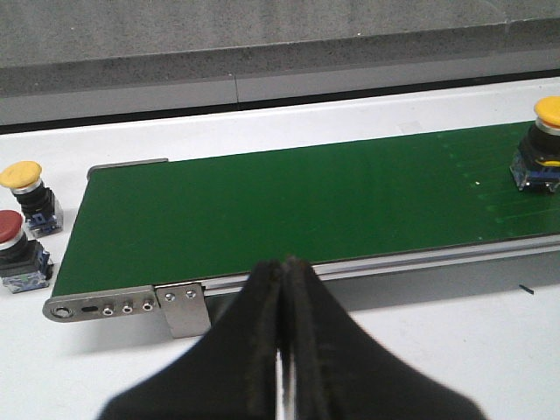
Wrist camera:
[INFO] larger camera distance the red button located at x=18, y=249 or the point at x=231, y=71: the point at x=231, y=71
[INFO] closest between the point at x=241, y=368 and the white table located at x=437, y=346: the point at x=241, y=368
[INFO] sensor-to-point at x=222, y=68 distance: 574 mm
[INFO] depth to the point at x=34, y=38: 599 mm
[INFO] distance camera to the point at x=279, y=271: 107 mm
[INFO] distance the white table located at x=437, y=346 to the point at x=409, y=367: 312 mm
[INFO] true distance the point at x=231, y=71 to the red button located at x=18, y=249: 335 mm
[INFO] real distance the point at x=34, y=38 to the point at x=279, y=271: 641 mm
